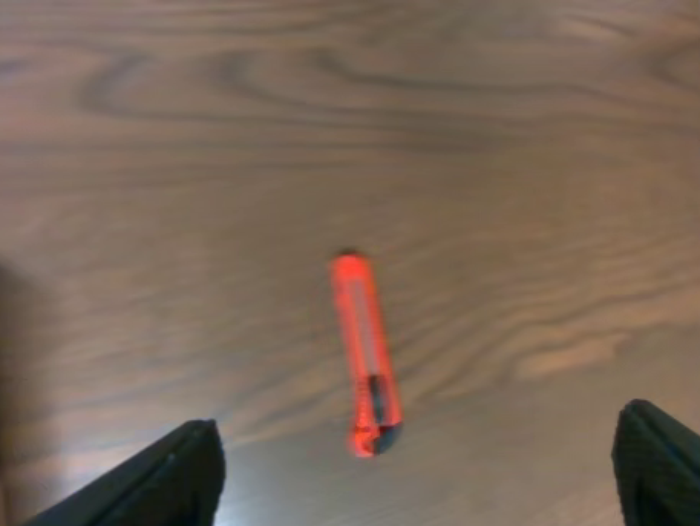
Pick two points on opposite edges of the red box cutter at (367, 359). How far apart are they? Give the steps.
Physical size ≈ 14.8 cm
Endpoints: (356, 254), (378, 452)
Size in the image = √((378 - 356)² + (452 - 254)²) = 199 px
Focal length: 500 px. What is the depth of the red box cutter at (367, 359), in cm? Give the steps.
Depth = focal length × physical size / size in the image = 500 × 14.8 / 199 = 37.2 cm
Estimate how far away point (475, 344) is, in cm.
40.1
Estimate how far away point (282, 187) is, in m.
0.38
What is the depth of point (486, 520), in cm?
38.9
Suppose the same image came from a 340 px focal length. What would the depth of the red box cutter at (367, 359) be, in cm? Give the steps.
Depth = focal length × physical size / size in the image = 340 × 14.8 / 199 = 25.3 cm
